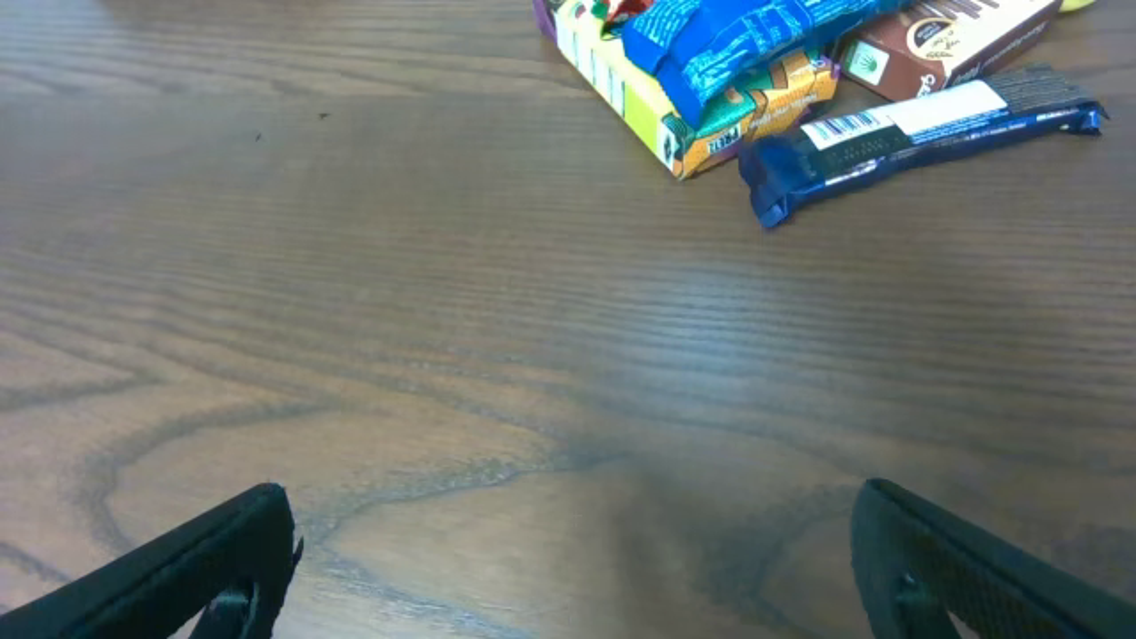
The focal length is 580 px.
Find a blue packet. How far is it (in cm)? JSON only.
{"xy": [806, 165], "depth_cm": 22.1}
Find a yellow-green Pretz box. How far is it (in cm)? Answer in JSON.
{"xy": [767, 98], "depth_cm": 23.7}
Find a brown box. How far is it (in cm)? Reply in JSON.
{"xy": [941, 43], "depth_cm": 23.5}
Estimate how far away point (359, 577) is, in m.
0.184
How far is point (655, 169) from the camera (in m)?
0.256
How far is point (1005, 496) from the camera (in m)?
0.169
